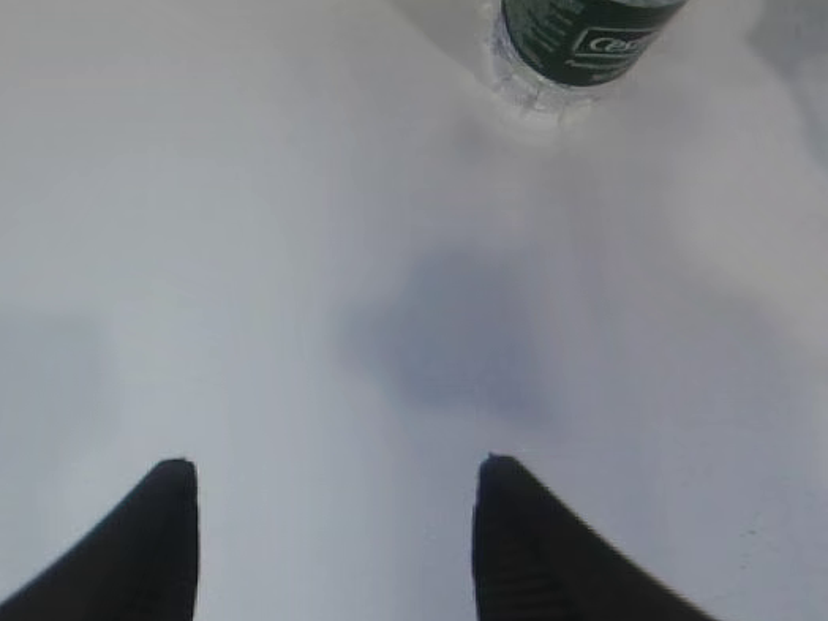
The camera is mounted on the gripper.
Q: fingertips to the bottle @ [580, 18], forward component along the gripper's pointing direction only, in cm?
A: 19.1
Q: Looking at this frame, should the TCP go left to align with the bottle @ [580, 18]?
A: No
